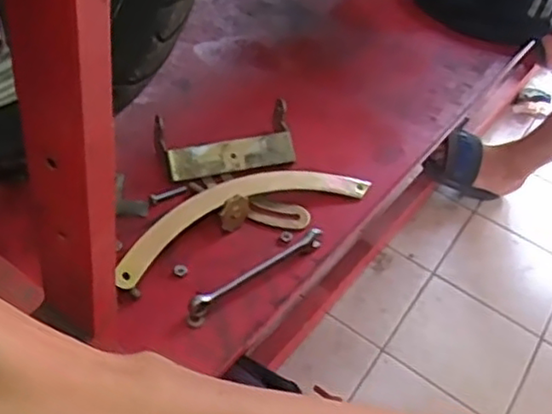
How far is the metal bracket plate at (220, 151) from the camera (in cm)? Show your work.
Edge pixels: (156, 148), (290, 130)
Actual size ≈ 13.1 cm
Apparent size = √((290 − 156)² + (148 − 130)²) = 135 px
Focal length ≈ 660 px
Depth = focal length × actual size ÷ apparent size = 660 × 13.1 ÷ 135 = 64.0 cm
